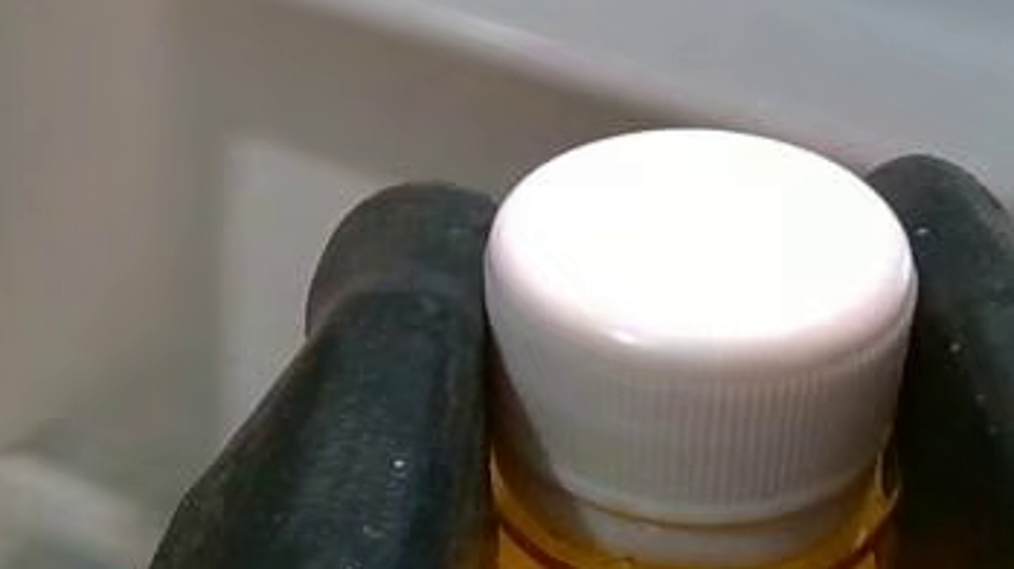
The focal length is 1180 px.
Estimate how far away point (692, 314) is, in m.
0.069
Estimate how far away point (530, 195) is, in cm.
8.1
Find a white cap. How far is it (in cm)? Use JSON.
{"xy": [695, 288], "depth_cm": 7.1}
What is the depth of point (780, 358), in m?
0.067
